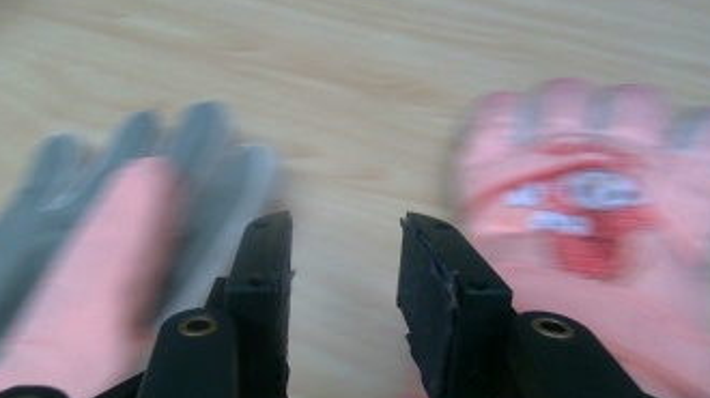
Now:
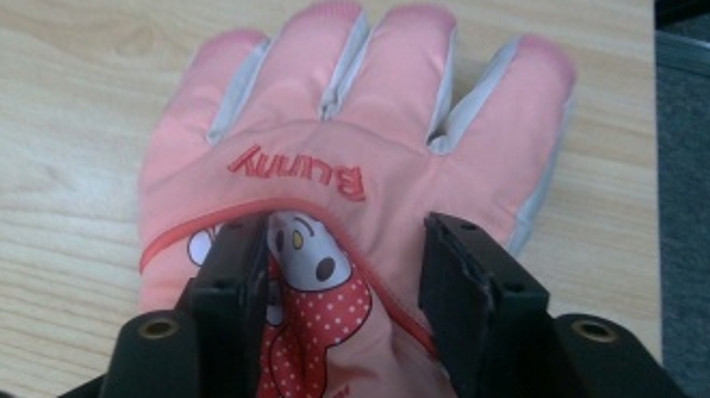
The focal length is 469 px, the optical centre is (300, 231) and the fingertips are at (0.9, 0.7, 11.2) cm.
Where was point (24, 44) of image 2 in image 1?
[347, 93]
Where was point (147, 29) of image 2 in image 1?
[427, 89]
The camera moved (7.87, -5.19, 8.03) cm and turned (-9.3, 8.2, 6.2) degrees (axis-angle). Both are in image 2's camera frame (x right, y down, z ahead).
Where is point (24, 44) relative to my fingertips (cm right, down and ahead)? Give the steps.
Match in image 1: (347, 93)
Lens distortion: small
With the camera's turn undone = (347, 93) rotated by (9.3, -8.2, -6.2) degrees = (260, 5)
Parallax in x = 260 - 24 = 236 px
Pixels from centre = 260 - 300 = -40 px
Depth = (focal length × move right - pixels from centre × move ahead) / parallax = (469 × 7.87 - (-40) × 8.03) / 236 = (3691.03 - (-321.2)) / 236 = 4012.23 / 236 = 17.0 cm
Right of the camera ≈ -10.1 cm
Down from the camera ≈ -6.9 cm
From the fingertips = (right, down, depth) - fingertips = (-10.1, -6.9, 17.0) - (0.9, 0.7, 11.2) = (-11.0, -7.6, 5.8) cm
Between the fingers? no
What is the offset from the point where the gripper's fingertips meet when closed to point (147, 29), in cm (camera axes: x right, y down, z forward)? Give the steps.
Match in image 1: (427, 89)
Lens distortion: small
With the camera's turn undone = (427, 89) rotated by (9.3, -8.2, -6.2) degrees = (342, -4)
Parallax in x = 342 - 147 = 195 px
Pixels from centre = 342 - 300 = 42 px
Depth = (focal length × move right - pixels from centre × move ahead) / parallax = (469 × 7.87 - 42 × 8.03) / 195 = (3691.03 - 337.26) / 195 = 3353.77 / 195 = 17.2 cm
Right of the camera = (x - centre x) × depth / focal length = (147 - 300) × 17.2 / 469 = -5.6 cm
Down from the camera = (y - centre y) × depth / focal length = (29 - 231) × 17.2 / 469 = -7.4 cm
From the fingertips = (right, down, depth) - fingertips = (-5.6, -7.4, 17.2) - (0.9, 0.7, 11.2) = (-6.5, -8.1, 6.0) cm
Between the fingers? no
